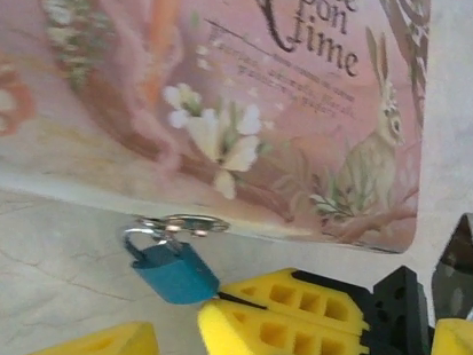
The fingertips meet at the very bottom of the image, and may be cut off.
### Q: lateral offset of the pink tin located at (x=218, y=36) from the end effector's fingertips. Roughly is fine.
2 cm to the left

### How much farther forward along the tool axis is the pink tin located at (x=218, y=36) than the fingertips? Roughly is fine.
7 cm

